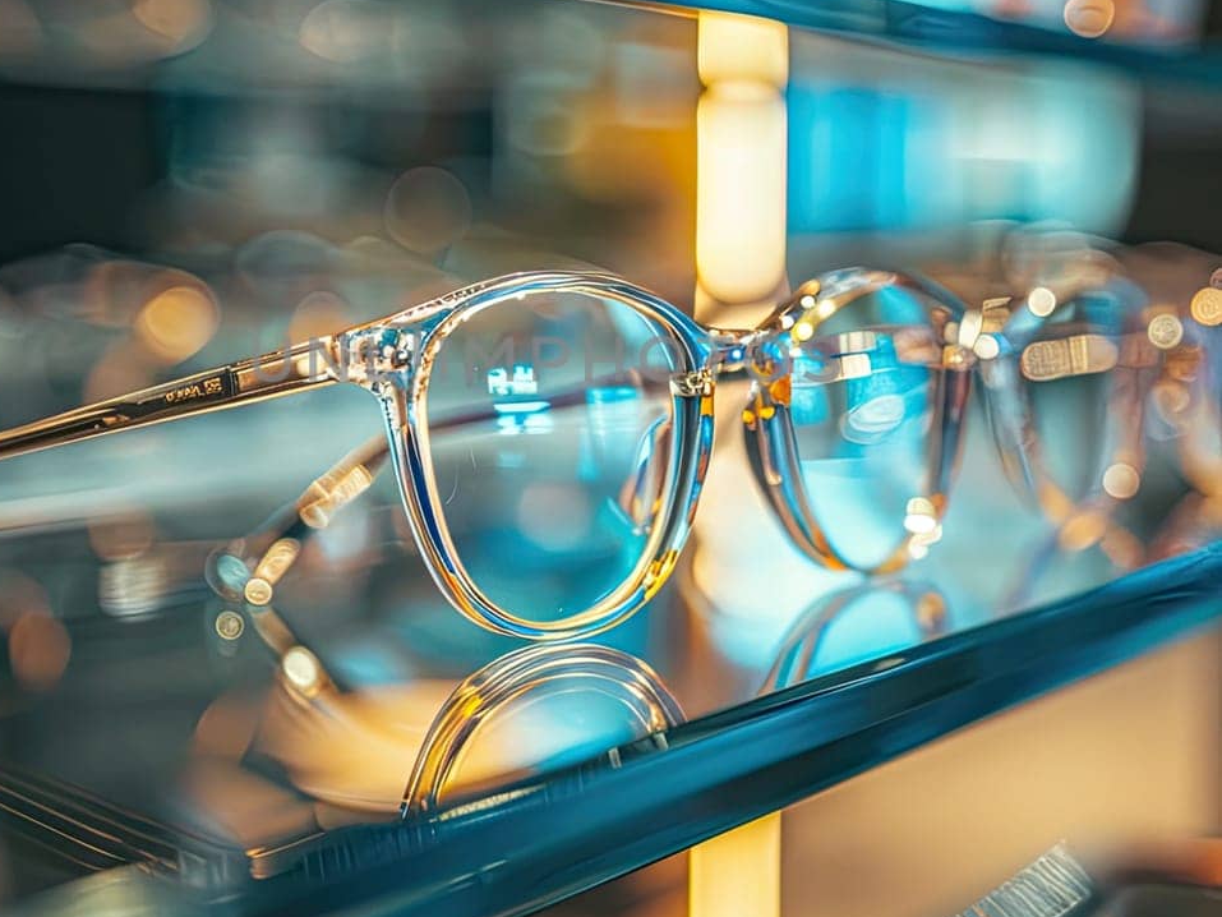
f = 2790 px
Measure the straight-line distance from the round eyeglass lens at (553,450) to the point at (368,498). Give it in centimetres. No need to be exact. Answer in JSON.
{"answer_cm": 5}
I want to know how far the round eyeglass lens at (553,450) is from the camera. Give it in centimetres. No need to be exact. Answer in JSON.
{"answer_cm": 37}
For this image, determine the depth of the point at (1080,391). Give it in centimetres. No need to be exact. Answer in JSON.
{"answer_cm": 45}
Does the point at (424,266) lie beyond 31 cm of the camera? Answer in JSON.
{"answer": true}
